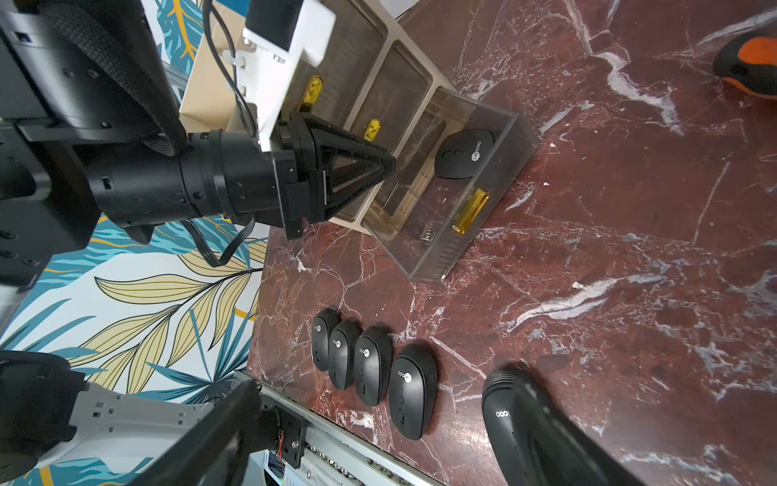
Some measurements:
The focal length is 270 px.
- To back off from the dark grey mouse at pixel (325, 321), should the gripper head right or left in the camera's view?
1. left
2. right
- 2
- From the camera's perspective, if the gripper moves sideways to knock the dark grey mouse aside, is the gripper side farthest from the dark grey mouse its right or left?
1. left
2. right
- 2
